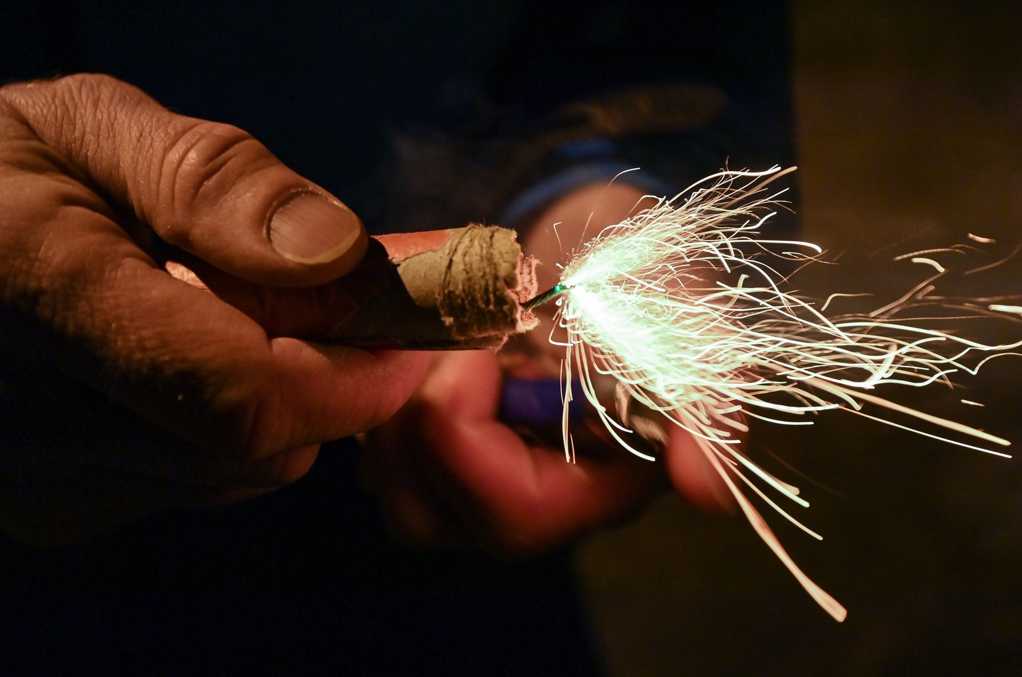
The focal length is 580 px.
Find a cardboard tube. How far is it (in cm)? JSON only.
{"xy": [445, 293], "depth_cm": 10.9}
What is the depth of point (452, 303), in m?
0.11
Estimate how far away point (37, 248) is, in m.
0.10
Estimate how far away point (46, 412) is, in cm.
12.2
